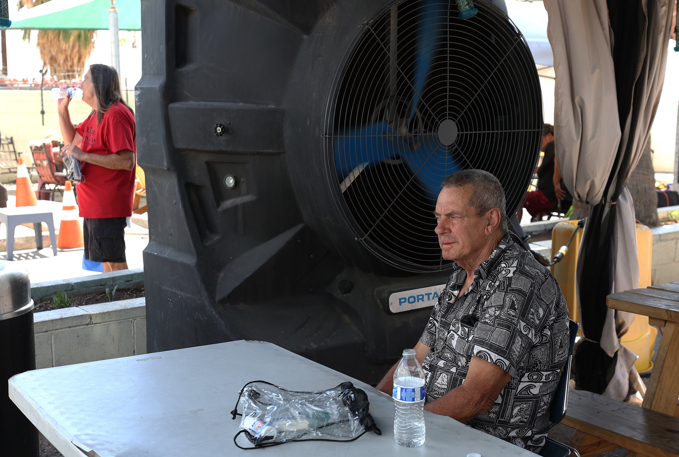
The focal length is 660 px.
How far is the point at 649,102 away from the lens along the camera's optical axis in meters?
3.72

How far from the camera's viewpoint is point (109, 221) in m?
4.76

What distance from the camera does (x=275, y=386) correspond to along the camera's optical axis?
191 cm

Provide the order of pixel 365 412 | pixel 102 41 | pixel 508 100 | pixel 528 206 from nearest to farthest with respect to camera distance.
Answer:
pixel 365 412 < pixel 508 100 < pixel 528 206 < pixel 102 41

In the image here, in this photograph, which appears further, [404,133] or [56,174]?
[56,174]

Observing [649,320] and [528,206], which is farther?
[528,206]

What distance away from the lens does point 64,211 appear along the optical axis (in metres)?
8.53

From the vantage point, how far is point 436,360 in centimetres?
226

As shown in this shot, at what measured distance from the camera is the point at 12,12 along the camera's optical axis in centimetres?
1073

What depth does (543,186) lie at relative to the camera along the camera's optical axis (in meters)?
8.09

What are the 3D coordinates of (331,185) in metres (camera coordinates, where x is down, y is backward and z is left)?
(-0.19, -2.91, 0.04)

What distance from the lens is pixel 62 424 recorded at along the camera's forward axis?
1.67 m

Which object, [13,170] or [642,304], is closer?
[642,304]

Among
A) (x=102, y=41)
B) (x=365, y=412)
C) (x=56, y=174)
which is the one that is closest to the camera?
(x=365, y=412)

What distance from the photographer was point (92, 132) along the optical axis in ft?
15.2

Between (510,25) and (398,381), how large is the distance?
2316mm

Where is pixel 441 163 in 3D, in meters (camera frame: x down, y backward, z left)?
(-0.32, -3.21, -0.50)

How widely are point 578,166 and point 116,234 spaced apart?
3218 millimetres

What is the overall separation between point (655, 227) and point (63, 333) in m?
5.45

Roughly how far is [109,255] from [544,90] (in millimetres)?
17718

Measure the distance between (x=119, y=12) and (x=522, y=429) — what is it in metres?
8.73

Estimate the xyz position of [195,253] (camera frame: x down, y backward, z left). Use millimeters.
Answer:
(119, -3172, 697)

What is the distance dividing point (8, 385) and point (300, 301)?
1.34m
